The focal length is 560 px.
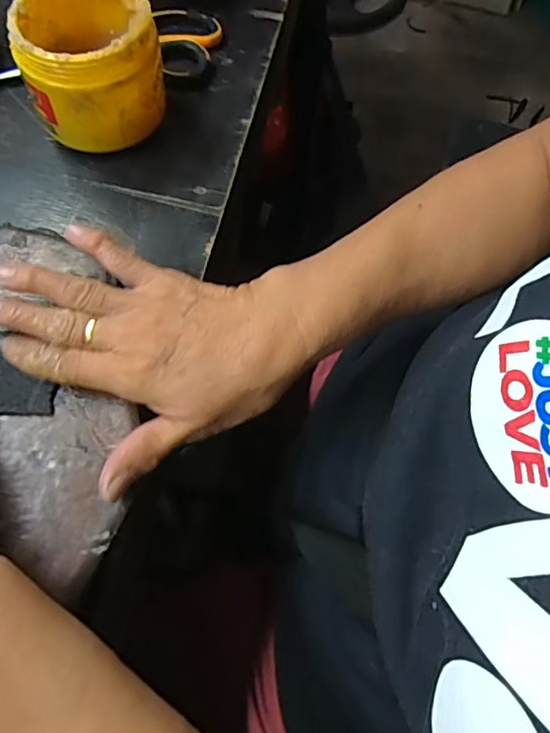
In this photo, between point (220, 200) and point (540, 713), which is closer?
point (540, 713)

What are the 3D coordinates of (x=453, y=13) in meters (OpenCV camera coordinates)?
(0.519, -1.033, 1.506)

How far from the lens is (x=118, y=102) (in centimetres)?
35.4

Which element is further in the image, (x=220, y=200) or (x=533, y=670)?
(x=220, y=200)

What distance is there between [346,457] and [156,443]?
0.407ft

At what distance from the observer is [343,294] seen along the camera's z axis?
29.0cm

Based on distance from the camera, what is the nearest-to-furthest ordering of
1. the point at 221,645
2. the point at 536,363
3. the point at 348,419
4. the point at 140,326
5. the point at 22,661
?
the point at 536,363
the point at 22,661
the point at 140,326
the point at 348,419
the point at 221,645

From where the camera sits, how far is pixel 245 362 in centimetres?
28.3

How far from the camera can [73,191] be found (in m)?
0.385

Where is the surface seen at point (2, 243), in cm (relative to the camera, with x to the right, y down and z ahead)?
(-17.3, -8.0, 34.5)

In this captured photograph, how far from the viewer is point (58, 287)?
0.295 m

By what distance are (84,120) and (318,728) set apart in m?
0.426

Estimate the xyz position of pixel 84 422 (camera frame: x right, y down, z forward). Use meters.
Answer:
(-0.104, 0.028, 0.310)

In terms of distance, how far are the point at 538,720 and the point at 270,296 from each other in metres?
0.196

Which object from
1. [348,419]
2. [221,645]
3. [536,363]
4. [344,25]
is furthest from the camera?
[344,25]

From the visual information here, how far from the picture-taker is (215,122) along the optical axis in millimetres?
417

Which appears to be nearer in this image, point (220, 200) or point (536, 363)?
point (536, 363)

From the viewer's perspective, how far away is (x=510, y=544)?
0.213 metres

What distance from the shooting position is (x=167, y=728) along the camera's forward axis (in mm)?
247

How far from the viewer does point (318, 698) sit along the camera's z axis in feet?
1.221

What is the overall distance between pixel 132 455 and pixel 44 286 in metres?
0.101

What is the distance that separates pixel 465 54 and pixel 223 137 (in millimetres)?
1399

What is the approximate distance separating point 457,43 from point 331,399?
4.924ft
